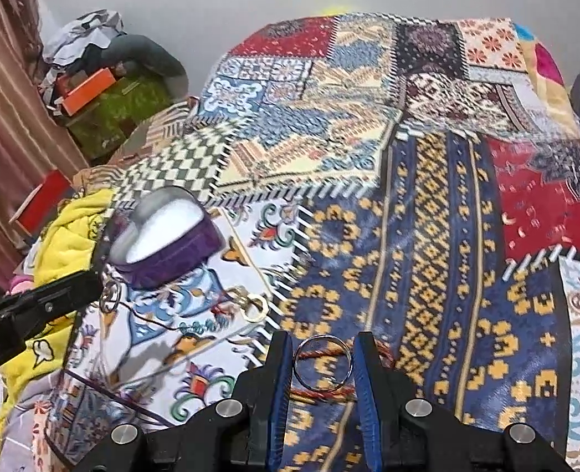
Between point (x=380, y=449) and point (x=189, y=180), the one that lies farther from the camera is point (x=189, y=180).
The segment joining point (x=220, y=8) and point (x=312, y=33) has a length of 38.2 in.
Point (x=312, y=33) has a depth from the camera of 27.3 in.
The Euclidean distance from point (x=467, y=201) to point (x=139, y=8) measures 74.6 in.
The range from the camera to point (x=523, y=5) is 35.3 in.
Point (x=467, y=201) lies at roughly 9.0 in from the camera.
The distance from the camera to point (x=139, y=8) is 54.5 in.
